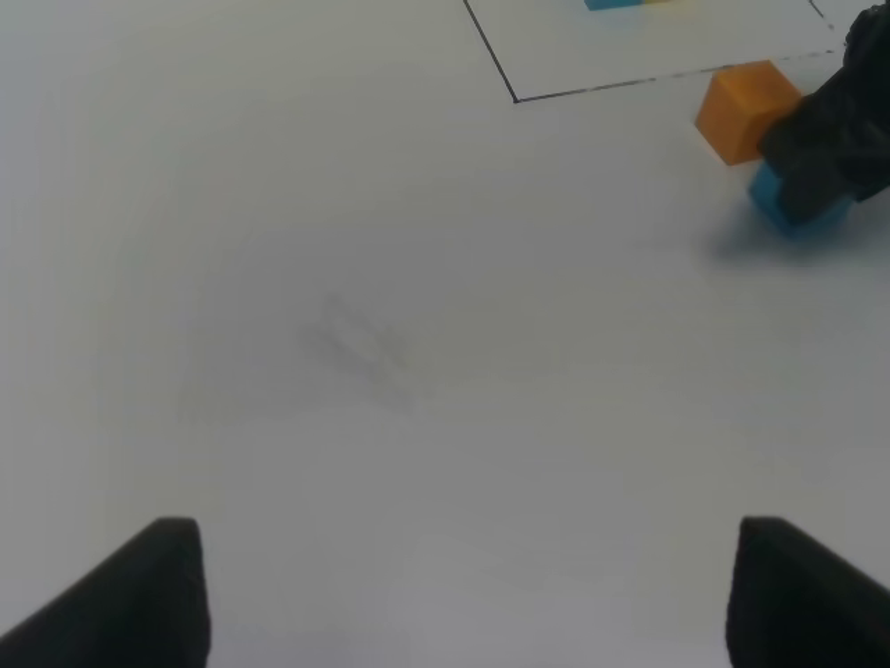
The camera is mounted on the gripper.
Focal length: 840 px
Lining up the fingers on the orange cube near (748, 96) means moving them 165 mm right and 14 mm up.
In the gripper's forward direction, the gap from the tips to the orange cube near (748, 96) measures 389 mm.
